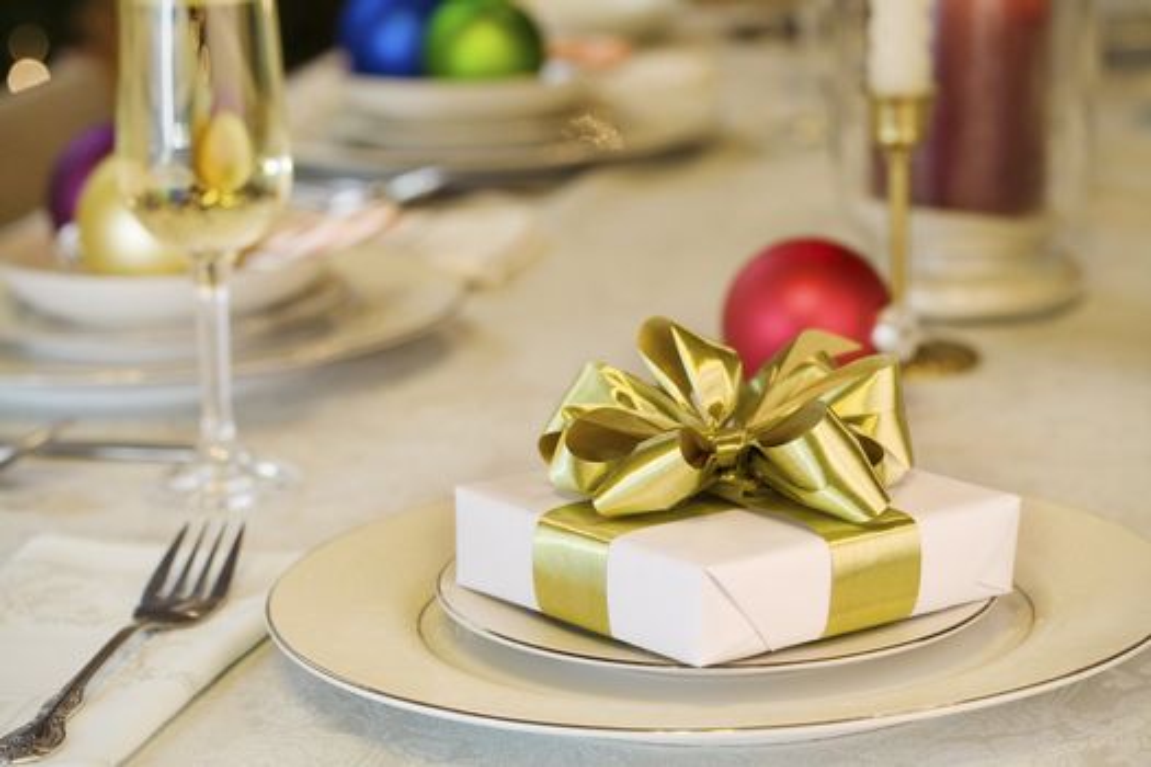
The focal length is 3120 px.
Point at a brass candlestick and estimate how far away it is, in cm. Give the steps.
Location: (899, 314)
Opposite edges: (891, 97), (921, 373)
Apparent size = √((921 - 891)² + (373 - 97)²) = 278 px
True size ≈ 12.6 cm
Depth = focal length × true size / apparent size = 3120 × 12.6 / 278 = 141.4 cm
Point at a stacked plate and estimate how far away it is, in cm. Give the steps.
Location: (516, 121)
Opposite edges: (297, 143), (713, 99)
Apparent size = √((713 - 297)² + (143 - 99)²) = 418 px
True size ≈ 25.5 cm
Depth = focal length × true size / apparent size = 3120 × 25.5 / 418 = 190.3 cm
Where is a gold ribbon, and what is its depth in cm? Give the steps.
Location: (735, 459)
Opposite edges: (551, 463), (910, 459)
Apparent size = √((910 - 551)² + (463 - 459)²) = 359 px
True size ≈ 11.8 cm
Depth = focal length × true size / apparent size = 3120 × 11.8 / 359 = 102.6 cm
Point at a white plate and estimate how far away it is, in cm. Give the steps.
Location: (647, 662)
Opposite edges: (441, 605), (985, 614)
Apparent size = √((985 - 441)² + (614 - 605)²) = 544 px
True size ≈ 17.4 cm
Depth = focal length × true size / apparent size = 3120 × 17.4 / 544 = 99.8 cm
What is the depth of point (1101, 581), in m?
1.035
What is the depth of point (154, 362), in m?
1.378
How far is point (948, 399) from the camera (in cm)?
135.9
